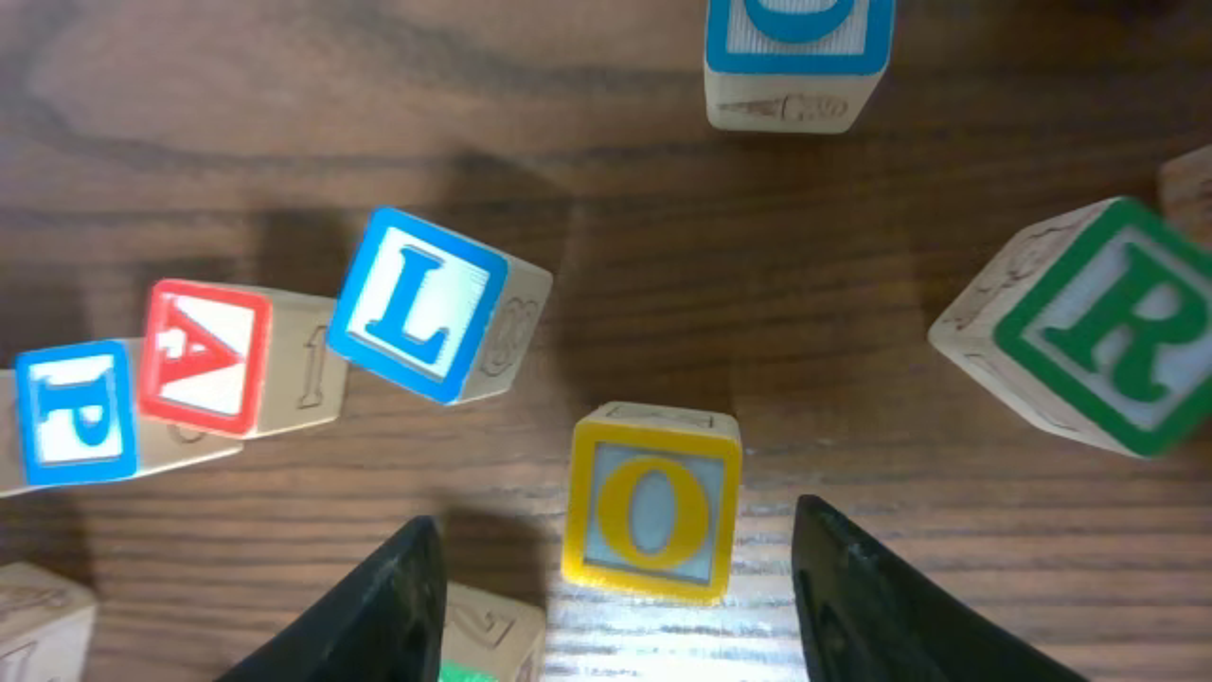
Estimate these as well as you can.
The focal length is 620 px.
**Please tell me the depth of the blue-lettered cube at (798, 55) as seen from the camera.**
10.3 cm

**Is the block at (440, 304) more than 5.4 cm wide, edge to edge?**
no

